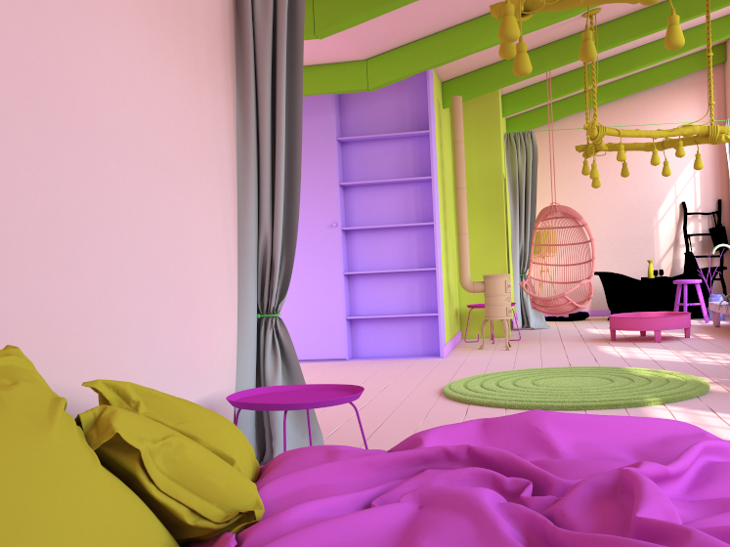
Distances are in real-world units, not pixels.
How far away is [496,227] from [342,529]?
30.4ft

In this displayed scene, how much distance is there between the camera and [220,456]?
248 centimetres

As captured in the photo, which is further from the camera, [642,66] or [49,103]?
[642,66]

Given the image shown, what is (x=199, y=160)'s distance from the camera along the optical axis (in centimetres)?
400

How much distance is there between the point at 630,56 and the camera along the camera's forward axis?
1164 cm

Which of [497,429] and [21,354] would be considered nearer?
[21,354]

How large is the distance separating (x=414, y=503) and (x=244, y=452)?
2.59 feet

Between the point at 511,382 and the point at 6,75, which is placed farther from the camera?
the point at 511,382

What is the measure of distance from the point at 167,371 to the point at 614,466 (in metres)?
1.91

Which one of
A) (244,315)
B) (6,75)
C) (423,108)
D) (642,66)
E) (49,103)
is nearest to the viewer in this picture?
(6,75)

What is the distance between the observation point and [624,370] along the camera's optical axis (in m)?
6.90

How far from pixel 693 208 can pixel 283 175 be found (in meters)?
10.7

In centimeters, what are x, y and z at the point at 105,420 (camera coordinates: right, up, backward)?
(-62, -35, -204)

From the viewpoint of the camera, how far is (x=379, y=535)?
1.94m

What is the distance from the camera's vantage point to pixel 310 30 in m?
6.24

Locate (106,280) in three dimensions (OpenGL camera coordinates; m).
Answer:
(-0.92, -0.03, -3.06)

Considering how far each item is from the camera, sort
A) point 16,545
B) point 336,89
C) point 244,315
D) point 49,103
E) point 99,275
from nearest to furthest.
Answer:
point 16,545, point 49,103, point 99,275, point 244,315, point 336,89

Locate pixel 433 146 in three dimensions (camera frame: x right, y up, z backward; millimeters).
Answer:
(703, 1310, -8955)

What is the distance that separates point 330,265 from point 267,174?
4.65 meters

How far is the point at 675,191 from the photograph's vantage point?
1366 centimetres

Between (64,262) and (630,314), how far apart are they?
8.53m

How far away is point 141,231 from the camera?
3.36 meters

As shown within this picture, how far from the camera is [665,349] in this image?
874 cm
